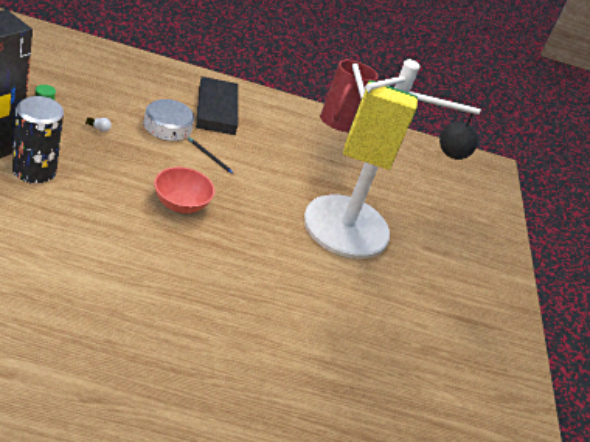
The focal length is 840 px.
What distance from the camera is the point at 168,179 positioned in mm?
1337

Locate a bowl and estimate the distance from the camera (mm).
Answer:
(183, 189), 1349 mm

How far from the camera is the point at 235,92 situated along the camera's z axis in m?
1.57

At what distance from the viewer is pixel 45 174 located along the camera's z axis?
1268 mm

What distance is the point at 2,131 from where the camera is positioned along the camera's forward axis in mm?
1265

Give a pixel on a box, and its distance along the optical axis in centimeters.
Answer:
(218,106), 152.2 centimeters

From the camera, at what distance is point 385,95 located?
1.13 metres

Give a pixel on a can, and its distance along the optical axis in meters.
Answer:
(168, 120), 1.429 meters

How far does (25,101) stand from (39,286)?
0.923 feet

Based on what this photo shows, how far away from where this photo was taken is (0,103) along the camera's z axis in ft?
4.03

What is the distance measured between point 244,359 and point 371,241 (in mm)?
337

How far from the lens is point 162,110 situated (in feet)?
4.74

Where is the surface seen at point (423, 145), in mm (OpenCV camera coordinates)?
(252, -150, 1650)

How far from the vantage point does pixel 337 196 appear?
1430 millimetres

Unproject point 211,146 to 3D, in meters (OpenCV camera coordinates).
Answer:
(-0.145, -0.130, 1.465)
